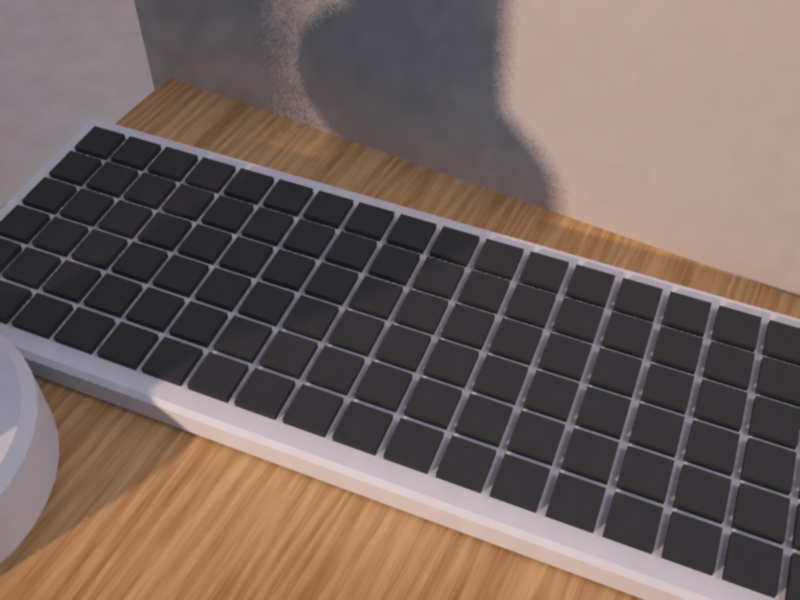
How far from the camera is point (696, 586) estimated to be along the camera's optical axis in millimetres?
284

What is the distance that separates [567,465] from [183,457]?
0.14 meters

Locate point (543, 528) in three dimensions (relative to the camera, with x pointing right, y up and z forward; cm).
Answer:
(4.6, -7.4, 29.6)

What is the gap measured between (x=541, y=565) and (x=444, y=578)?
33 millimetres

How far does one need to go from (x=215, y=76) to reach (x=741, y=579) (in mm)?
330

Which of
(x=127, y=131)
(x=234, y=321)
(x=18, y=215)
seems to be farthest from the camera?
(x=127, y=131)

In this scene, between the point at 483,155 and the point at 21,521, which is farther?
the point at 483,155

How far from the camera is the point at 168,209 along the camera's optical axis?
1.272 ft

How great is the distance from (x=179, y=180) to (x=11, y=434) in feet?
0.48

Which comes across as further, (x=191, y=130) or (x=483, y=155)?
(x=191, y=130)

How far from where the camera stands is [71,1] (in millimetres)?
2214

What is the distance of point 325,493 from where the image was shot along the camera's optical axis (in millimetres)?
320

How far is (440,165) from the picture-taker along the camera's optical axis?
1.402ft

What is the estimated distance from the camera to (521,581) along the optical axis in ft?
0.98

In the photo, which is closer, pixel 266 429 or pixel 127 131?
pixel 266 429

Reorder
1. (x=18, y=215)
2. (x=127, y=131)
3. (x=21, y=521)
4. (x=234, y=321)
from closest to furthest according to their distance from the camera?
(x=21, y=521), (x=234, y=321), (x=18, y=215), (x=127, y=131)

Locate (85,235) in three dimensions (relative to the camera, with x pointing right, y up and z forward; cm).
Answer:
(-13.0, 2.7, 38.1)

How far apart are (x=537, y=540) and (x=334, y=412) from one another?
8.1cm

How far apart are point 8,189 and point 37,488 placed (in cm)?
162.8

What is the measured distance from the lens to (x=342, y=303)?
0.36 m

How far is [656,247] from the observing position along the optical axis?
400mm

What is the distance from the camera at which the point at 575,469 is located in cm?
30.8

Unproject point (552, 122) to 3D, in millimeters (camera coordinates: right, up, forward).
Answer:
(63, 73, 380)
